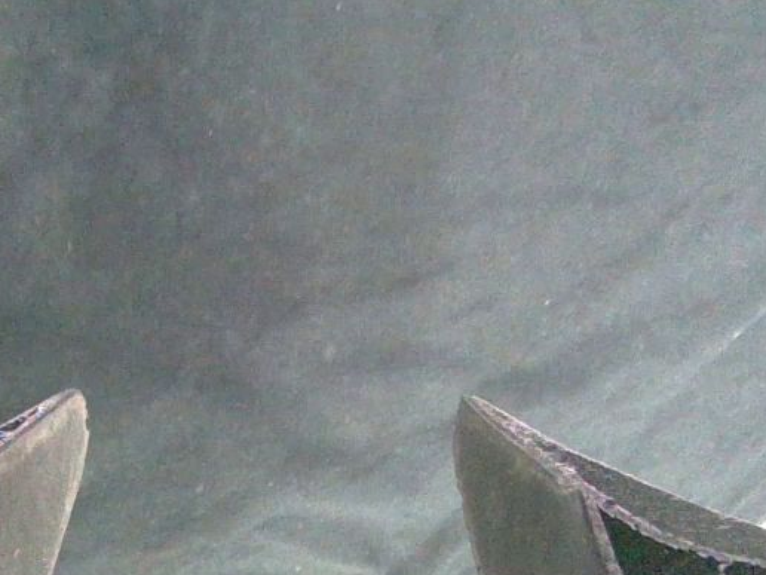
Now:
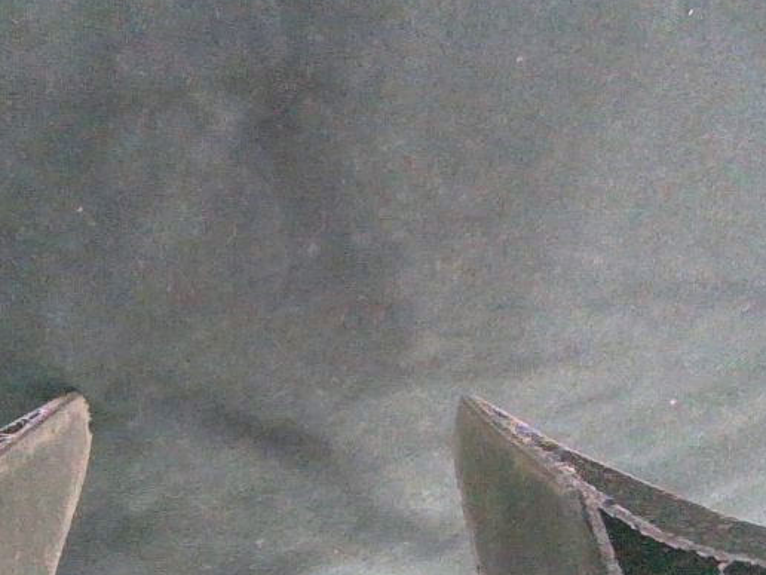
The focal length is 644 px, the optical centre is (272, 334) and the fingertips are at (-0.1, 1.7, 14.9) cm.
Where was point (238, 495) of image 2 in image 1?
[170, 447]
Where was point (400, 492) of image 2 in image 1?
[324, 421]
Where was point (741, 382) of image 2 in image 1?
[602, 276]
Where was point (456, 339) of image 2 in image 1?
[340, 265]
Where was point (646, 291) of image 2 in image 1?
[499, 203]
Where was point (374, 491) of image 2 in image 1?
[299, 423]
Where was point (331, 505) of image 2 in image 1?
[260, 442]
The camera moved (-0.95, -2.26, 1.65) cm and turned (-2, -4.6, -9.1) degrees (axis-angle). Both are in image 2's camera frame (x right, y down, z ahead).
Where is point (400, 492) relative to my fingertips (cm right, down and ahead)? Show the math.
Match in image 1: (324, 421)
Lens distortion: small
Without the rotation = (324, 421) rotated by (2, 4.6, 9.1) degrees = (363, 410)
Parallax in y = 410 - 492 = -82 px
Pixels from centre = 410 - 334 = 76 px
Depth = (focal length * move down - pixels from centre * move ahead) / parallax = (644 * (-2.26) - 76 * 1.65) / (-82) = (-1455.44 - 125.4) / (-82) = -1580.84 / (-82) = 19.3 cm
Right of the camera = (x - centre x) * depth / focal length = (400 - 272) * 19.3 / 644 = 3.8 cm
Down from the camera = (y - centre y) * depth / focal length = (492 - 334) * 19.3 / 644 = 4.7 cm
Offset = (right, down, depth) - fingertips = (3.8, 4.7, 19.3) - (-0.1, 1.7, 14.9) = (3.9, 3.0, 4.4) cm
Is that point where the fingertips would close? no
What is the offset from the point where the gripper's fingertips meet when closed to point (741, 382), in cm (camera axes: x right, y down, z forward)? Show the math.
Match in image 1: (602, 276)
Lens distortion: small
Without the rotation = (602, 276) rotated by (2, 4.6, 9.1) degrees = (678, 310)
Parallax in y = 310 - 382 = -72 px
Pixels from centre = 310 - 334 = -24 px
Depth = (focal length * move down - pixels from centre * move ahead) / parallax = (644 * (-2.26) - (-24) * 1.65) / (-72) = (-1455.44 - (-39.6)) / (-72) = -1415.84 / (-72) = 19.7 cm
Right of the camera ~ 14.6 cm
Down from the camera ~ 1.5 cm
Offset = (right, down, depth) - fingertips = (14.6, 1.5, 19.7) - (-0.1, 1.7, 14.9) = (14.7, -0.2, 4.8) cm
Is that point where the fingertips would close? no
